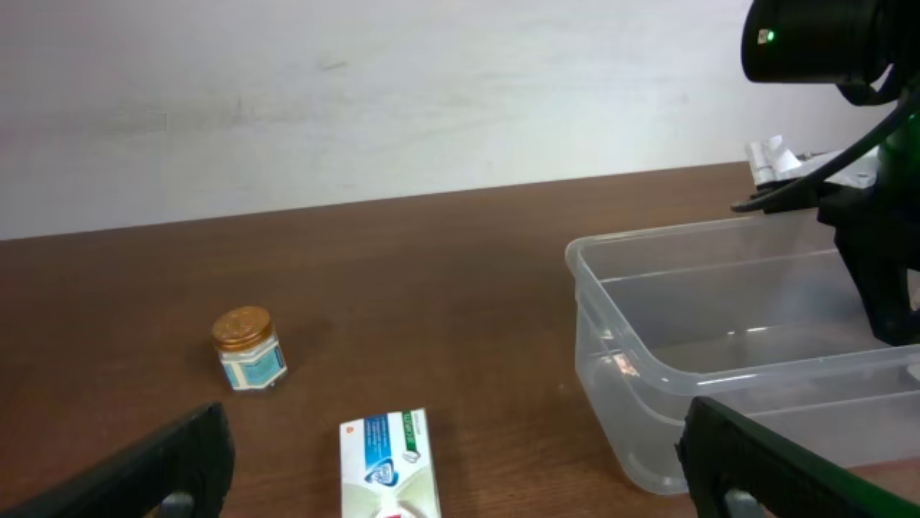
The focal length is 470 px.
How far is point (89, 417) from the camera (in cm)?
32.4
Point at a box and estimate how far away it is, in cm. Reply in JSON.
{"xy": [388, 466], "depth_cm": 24.9}
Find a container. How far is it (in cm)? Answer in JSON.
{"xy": [723, 317], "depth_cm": 34.9}
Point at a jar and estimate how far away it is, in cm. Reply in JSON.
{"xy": [247, 346], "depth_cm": 31.8}
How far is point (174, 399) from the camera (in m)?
0.33
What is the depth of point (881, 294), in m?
0.26
